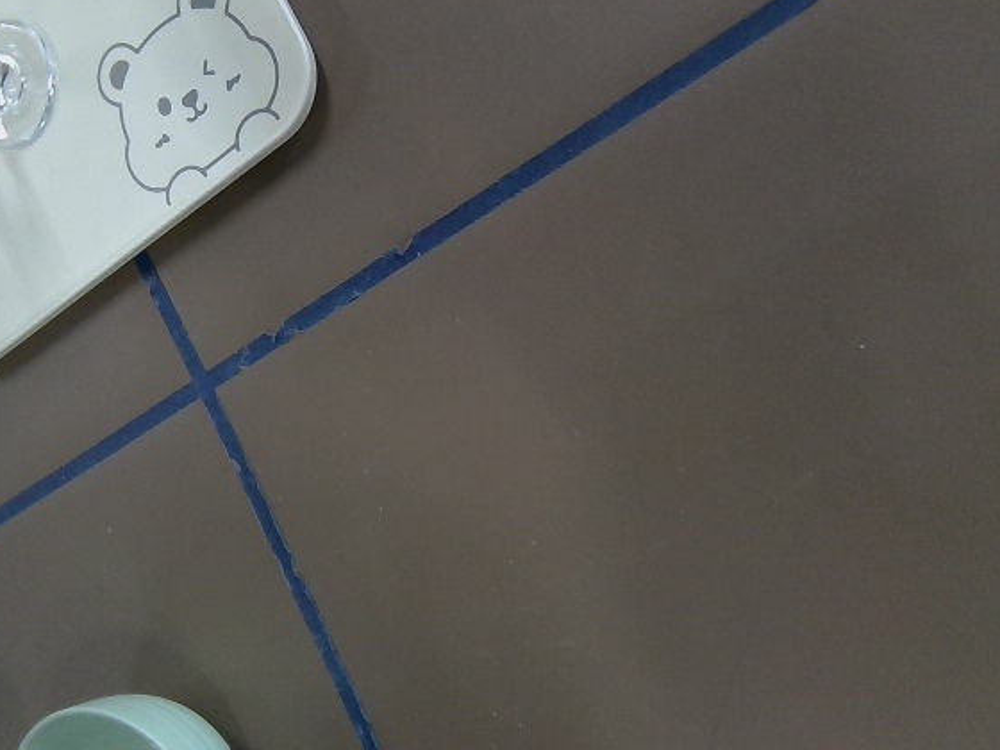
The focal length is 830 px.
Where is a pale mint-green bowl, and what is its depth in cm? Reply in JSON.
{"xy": [134, 722], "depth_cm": 38.1}
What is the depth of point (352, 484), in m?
0.390
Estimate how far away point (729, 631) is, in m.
0.328
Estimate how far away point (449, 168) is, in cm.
36.3
